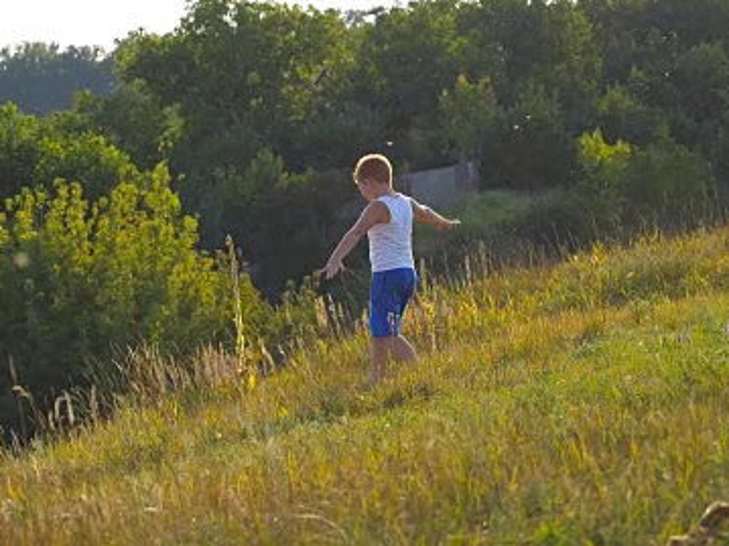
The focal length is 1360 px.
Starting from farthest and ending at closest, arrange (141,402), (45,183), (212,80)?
(212,80) > (45,183) > (141,402)

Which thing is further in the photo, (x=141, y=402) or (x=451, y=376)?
(x=141, y=402)

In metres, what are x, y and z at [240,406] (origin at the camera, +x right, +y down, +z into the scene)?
(-0.79, 0.85, 8.62)

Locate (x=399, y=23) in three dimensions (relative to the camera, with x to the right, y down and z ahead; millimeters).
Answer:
(1179, -8562, 46577)

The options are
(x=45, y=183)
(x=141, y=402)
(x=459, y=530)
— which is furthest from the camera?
(x=45, y=183)

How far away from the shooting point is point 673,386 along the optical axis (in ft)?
20.2

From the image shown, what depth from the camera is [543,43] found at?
4752 centimetres

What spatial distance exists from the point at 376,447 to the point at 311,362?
17.4ft

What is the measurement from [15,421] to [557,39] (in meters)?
29.7

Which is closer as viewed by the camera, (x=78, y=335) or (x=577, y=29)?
(x=78, y=335)

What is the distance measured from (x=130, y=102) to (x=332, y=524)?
142 feet

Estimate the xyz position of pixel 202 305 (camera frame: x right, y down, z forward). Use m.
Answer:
(-3.00, 0.60, 24.93)

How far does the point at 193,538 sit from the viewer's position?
15.1ft

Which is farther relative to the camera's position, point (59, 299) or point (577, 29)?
point (577, 29)

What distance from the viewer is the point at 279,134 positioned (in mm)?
44644

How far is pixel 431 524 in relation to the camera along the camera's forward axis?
4482 mm

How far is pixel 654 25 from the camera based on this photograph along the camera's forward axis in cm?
5130

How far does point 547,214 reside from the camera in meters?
36.6

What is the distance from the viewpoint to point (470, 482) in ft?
15.6

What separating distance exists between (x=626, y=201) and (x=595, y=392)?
29405mm

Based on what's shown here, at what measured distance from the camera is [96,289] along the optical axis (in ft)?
79.3

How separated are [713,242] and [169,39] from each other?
1377 inches

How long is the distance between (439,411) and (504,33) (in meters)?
42.7
